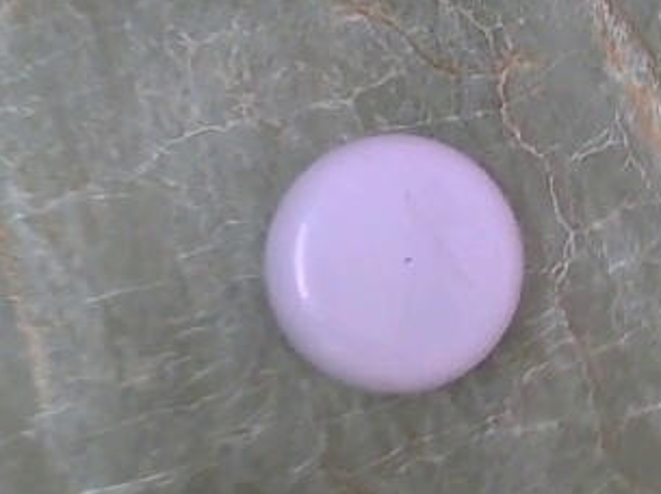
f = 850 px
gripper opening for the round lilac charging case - 0.048 m.
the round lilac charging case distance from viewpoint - 0.154 m.
